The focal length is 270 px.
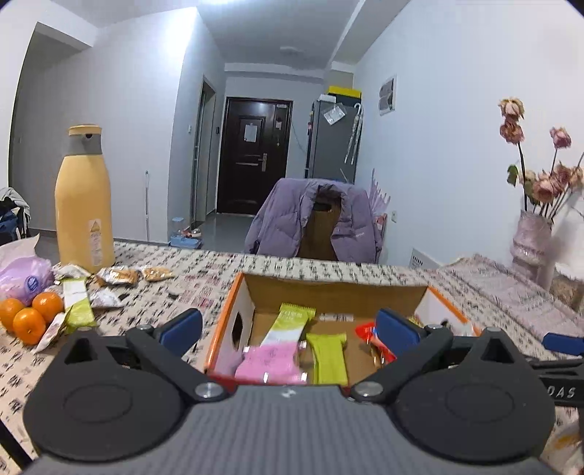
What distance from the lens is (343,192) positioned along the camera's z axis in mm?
1180

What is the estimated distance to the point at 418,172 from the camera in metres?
1.579

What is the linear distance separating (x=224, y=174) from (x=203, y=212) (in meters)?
0.963

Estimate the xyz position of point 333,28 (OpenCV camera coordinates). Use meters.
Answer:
(0.501, -2.501, 2.415)

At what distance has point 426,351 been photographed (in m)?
0.074

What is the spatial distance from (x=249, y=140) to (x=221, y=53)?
161.6 centimetres

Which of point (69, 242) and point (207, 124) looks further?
point (207, 124)

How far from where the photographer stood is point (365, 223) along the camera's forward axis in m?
1.236

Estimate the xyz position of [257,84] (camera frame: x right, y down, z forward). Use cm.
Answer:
(-56.7, -275.2, 413.6)

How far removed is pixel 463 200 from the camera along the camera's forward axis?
3.692ft

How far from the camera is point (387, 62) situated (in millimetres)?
1993

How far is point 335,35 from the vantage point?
8.492ft

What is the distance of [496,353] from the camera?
0.233 ft

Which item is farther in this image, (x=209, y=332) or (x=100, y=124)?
(x=100, y=124)

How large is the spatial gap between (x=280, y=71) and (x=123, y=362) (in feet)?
15.746

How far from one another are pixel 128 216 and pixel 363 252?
2.451 m

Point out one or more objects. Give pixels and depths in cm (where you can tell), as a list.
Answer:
- tall yellow bottle (84,205): 42.3 cm
- open orange cardboard box (234,303): 33.0 cm
- green bar (79,307): 30.9 cm
- purple bag (26,278)
- pink packet (266,365): 27.2 cm

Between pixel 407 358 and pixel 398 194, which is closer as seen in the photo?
pixel 407 358
